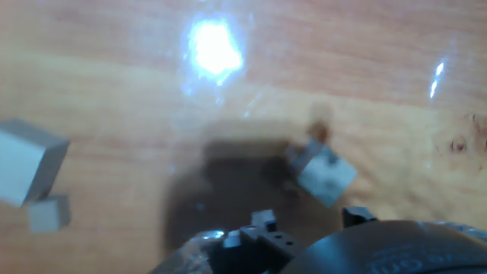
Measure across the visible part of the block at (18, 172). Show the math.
Actual span ~ 8.0 cm
Opposite edges: (7, 201), (36, 128)
Apparent span = sqrt((36 - 7)**2 + (201 - 128)**2) = 79 px
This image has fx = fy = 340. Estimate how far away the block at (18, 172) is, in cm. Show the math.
Distance from the camera = focal length * actual span / apparent span = 340 * 8.0 / 79 = 34.4 cm
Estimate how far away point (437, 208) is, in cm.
44.3
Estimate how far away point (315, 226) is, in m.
0.428
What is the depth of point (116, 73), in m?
0.382
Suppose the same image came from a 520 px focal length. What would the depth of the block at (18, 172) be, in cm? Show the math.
Distance from the camera = focal length * actual span / apparent span = 520 * 8.0 / 79 = 52.7 cm
